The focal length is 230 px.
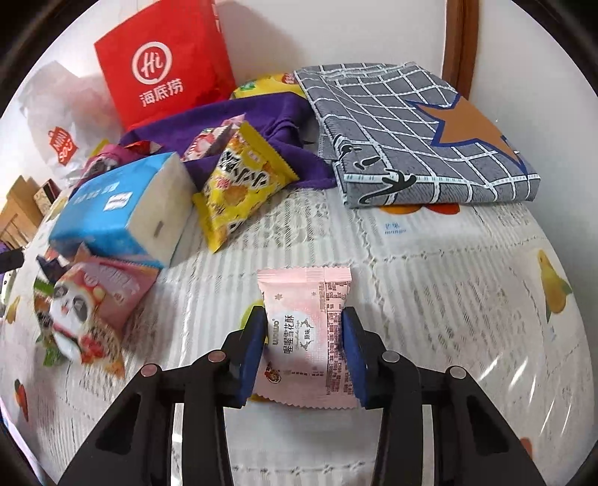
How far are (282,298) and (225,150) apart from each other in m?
0.11

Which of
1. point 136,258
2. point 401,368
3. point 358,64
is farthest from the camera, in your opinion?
point 358,64

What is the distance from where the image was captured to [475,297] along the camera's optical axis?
0.12 metres

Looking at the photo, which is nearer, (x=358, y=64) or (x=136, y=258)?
(x=136, y=258)

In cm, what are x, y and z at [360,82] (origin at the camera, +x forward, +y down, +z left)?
(28.9, -27.9, -9.1)

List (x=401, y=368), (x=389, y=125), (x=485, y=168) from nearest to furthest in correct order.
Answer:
(x=401, y=368) → (x=485, y=168) → (x=389, y=125)

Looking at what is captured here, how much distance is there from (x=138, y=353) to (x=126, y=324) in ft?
0.09

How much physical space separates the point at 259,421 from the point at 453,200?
8.07 inches

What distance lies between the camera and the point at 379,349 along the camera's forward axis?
0.08 meters

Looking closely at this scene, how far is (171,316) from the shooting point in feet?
0.43

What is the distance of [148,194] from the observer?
128 mm

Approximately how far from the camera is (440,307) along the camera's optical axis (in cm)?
12.1

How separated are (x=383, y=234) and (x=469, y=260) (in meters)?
0.07

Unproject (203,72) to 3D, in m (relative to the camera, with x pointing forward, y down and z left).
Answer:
(0.253, -0.286, 0.158)

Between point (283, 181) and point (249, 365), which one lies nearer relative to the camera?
point (249, 365)

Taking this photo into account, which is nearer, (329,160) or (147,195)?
(147,195)

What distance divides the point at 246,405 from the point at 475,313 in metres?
0.14

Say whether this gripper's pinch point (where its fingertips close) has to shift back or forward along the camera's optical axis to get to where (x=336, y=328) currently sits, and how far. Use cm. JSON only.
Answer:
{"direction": "back", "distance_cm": 2.6}

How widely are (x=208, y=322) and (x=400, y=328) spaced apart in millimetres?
113

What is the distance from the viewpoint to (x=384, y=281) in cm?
13.6

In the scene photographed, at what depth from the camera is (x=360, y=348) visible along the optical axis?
79 millimetres

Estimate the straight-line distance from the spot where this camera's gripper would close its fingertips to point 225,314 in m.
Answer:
0.05

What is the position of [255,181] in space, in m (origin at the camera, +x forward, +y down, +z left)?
(0.160, -0.053, 0.035)

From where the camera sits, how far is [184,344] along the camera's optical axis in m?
0.12

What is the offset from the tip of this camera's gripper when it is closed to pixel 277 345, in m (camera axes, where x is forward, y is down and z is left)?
(-0.026, 0.007, 0.014)

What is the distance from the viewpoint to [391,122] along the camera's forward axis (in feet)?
0.71

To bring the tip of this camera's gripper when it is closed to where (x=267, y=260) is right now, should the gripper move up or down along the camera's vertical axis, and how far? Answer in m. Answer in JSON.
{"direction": "up", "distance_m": 0.033}
